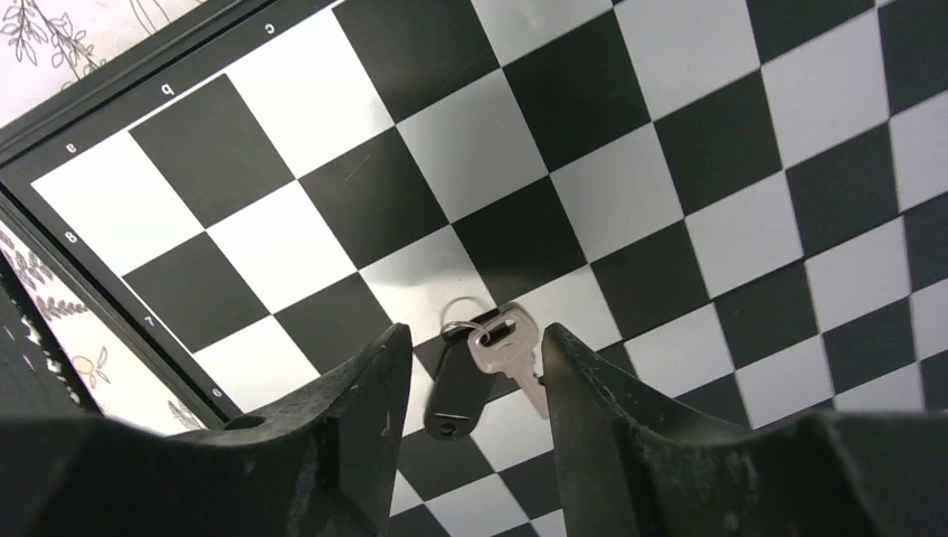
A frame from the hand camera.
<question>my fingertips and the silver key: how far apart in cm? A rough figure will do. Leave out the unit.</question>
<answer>3</answer>
